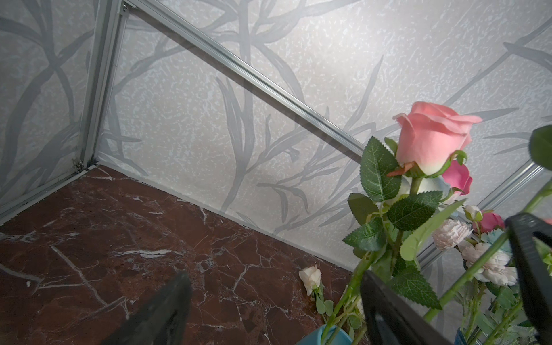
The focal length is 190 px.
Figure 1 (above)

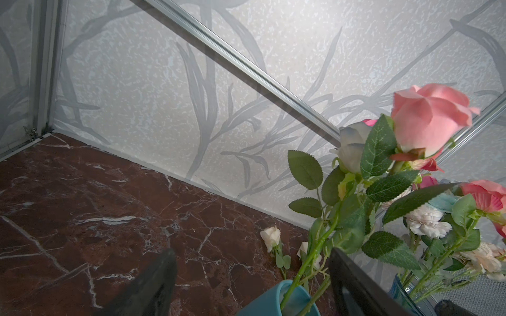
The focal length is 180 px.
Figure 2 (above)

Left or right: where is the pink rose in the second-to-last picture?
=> Right.
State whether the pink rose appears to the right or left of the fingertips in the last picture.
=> Right.
